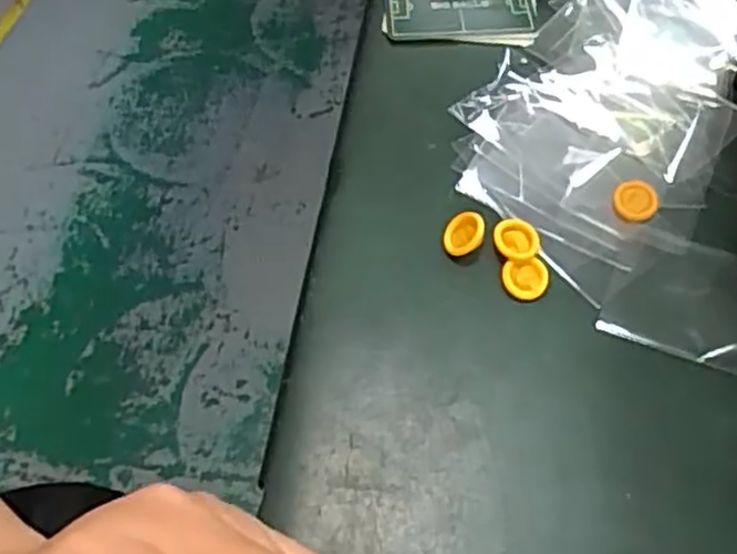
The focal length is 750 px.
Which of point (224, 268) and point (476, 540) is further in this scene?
point (224, 268)

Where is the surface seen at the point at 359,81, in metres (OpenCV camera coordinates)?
(-0.005, -0.103, 0.388)

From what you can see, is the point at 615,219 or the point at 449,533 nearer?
the point at 449,533

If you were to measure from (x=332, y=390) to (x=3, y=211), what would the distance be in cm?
115.0

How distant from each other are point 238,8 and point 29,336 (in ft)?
2.53

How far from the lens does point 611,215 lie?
33.8cm

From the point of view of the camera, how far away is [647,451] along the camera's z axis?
0.29 meters

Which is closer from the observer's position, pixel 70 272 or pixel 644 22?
pixel 644 22

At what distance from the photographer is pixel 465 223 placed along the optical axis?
33.2 cm

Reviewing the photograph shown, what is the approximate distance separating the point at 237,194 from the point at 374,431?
1.05 meters

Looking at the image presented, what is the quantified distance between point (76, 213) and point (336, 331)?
108.6 cm

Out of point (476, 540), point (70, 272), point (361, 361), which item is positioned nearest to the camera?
point (476, 540)

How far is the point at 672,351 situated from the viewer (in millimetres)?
305

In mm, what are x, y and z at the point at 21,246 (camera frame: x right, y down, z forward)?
(-548, -56, 1259)

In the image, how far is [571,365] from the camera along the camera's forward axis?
308 millimetres

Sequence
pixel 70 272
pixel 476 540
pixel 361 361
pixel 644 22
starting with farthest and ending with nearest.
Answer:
pixel 70 272, pixel 644 22, pixel 361 361, pixel 476 540

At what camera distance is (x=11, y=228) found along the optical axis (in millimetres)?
1272

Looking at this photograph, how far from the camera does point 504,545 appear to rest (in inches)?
10.84

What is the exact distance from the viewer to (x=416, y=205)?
1.136ft

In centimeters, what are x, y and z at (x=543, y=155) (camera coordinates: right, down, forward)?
(8.6, -5.9, 35.5)

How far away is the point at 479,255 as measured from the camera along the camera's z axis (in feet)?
1.08

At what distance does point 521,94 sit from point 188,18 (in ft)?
4.41

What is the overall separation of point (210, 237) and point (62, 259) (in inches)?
9.09
